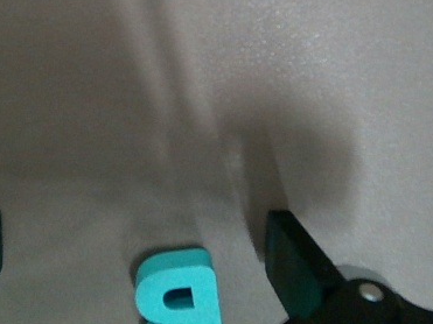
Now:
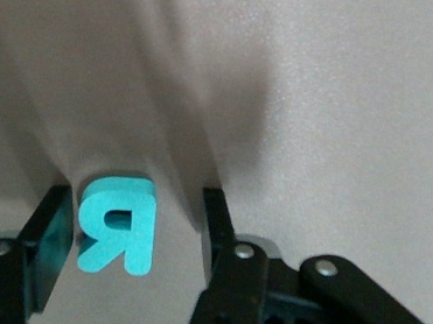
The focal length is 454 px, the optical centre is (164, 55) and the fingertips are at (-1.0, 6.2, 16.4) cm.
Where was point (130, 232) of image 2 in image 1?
[194, 310]
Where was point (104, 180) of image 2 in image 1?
[153, 258]
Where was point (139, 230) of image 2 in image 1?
[203, 306]
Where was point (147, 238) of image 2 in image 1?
[214, 312]
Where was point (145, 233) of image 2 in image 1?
[210, 308]
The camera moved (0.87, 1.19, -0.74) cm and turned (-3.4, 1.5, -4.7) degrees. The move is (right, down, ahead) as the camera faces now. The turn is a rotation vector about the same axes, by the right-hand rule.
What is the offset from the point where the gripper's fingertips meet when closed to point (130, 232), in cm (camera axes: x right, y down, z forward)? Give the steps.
Match in image 1: (194, 310)
Lens distortion: small
Without the rotation = (194, 310) rotated by (3.4, -1.5, 4.7) degrees = (162, 277)
Disparity in y = 277 - 232 = 45 px
Pixels from centre = 277 - 55 = 222 px
Depth = (focal length × move down - pixels from centre × move ahead) / disparity = (454 × 1.19 - 222 × (-0.74)) / 45 = (540.26 - (-164.28)) / 45 = 704.54 / 45 = 15.7 cm
Right of the camera = (x - centre x) × depth / focal length = (130 - 164) × 15.7 / 454 = -1.2 cm
Down from the camera = (y - centre y) × depth / focal length = (232 - 55) × 15.7 / 454 = 6.1 cm
From the fingertips = (right, down, depth) - fingertips = (-1.2, 6.1, 15.7) - (-1.0, 6.2, 16.4) = (-0.2, -0.1, -0.7) cm
Is that point where the fingertips would close? yes
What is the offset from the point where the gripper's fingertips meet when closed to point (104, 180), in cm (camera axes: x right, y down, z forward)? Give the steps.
Match in image 1: (153, 258)
Lens distortion: small
Without the rotation = (153, 258) rotated by (3.4, -1.5, 4.7) degrees = (126, 225)
Disparity in y = 225 - 180 = 45 px
Pixels from centre = 225 - 55 = 170 px
Depth = (focal length × move down - pixels from centre × move ahead) / disparity = (454 × 1.19 - 170 × (-0.74)) / 45 = (540.26 - (-125.8)) / 45 = 666.06 / 45 = 14.8 cm
Right of the camera = (x - centre x) × depth / focal length = (104 - 164) × 14.8 / 454 = -2.0 cm
Down from the camera = (y - centre y) × depth / focal length = (180 - 55) × 14.8 / 454 = 4.1 cm
From the fingertips = (right, down, depth) - fingertips = (-2.0, 4.1, 14.8) - (-1.0, 6.2, 16.4) = (-1.0, -2.1, -1.6) cm
Is that point where the fingertips would close? no
